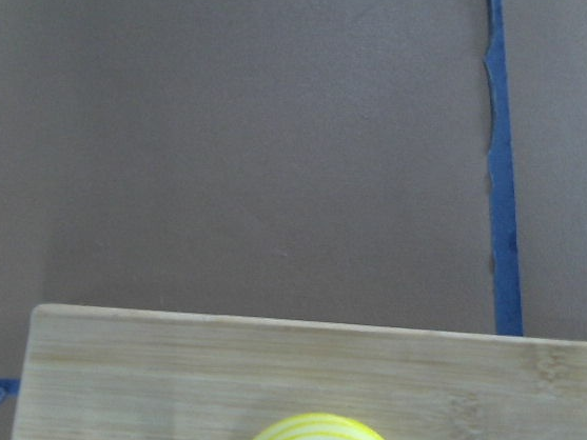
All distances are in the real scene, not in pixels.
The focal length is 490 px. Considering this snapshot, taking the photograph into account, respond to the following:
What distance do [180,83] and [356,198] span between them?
92mm

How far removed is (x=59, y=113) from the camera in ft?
0.688

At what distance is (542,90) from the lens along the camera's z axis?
21.1 centimetres

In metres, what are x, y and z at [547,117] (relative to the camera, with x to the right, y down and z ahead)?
(0.107, -0.043, 0.209)

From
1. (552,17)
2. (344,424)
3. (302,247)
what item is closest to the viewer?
(344,424)

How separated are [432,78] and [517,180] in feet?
0.184

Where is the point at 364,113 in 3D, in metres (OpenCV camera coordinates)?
(0.030, -0.046, 0.209)

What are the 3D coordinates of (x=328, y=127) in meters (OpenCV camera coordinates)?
(0.015, -0.039, 0.208)

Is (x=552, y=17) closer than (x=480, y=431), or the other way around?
(x=480, y=431)

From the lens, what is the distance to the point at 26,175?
20.4 cm

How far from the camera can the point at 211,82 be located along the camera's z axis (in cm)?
21.3

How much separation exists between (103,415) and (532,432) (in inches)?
5.80

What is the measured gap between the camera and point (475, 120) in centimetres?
20.9

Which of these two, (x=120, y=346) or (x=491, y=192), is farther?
(x=491, y=192)

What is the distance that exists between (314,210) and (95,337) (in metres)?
0.097

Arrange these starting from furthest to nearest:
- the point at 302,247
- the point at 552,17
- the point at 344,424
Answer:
the point at 552,17 > the point at 302,247 > the point at 344,424

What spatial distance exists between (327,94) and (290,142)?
2.7 cm

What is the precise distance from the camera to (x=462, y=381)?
0.170 metres

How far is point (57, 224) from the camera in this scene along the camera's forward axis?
20.0cm

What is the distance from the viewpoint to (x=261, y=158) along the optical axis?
0.675 ft

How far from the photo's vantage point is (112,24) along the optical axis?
0.218 m

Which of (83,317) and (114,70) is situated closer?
(83,317)

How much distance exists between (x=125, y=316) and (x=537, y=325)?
0.513 feet
